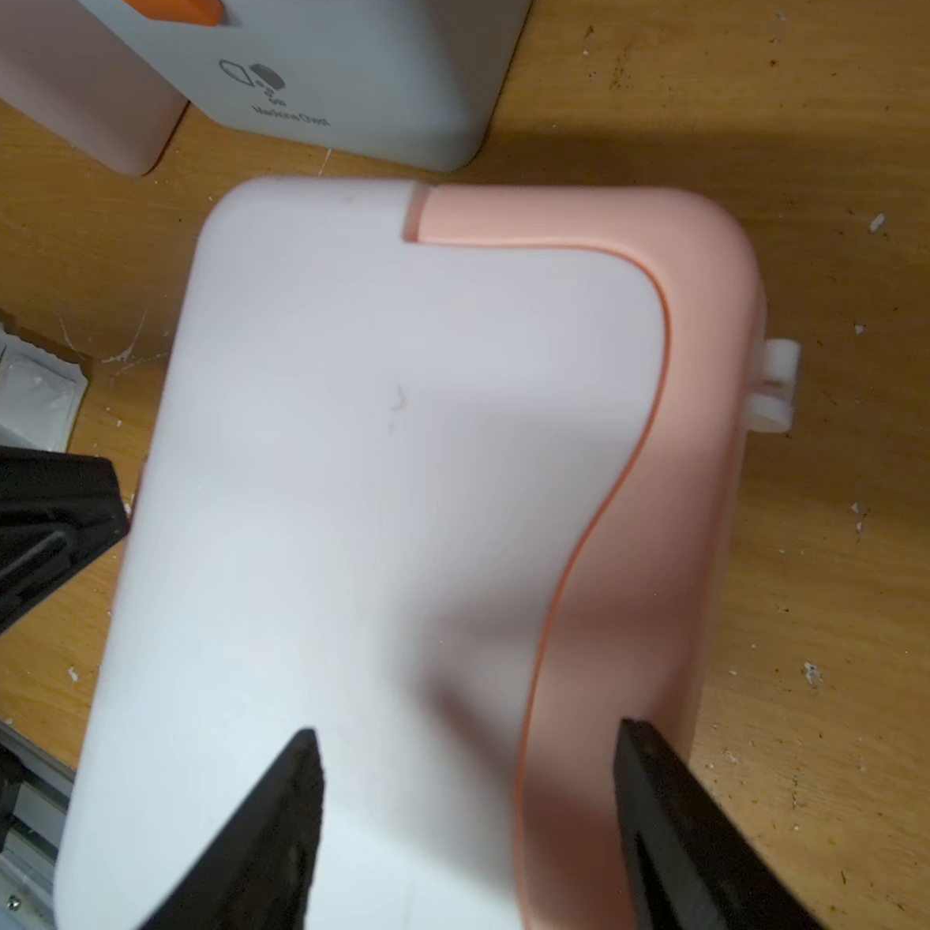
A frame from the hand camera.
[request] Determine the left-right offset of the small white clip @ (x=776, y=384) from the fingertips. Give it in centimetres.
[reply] 6.6 cm to the right.
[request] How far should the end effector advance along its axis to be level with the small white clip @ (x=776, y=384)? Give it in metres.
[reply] 0.044 m.
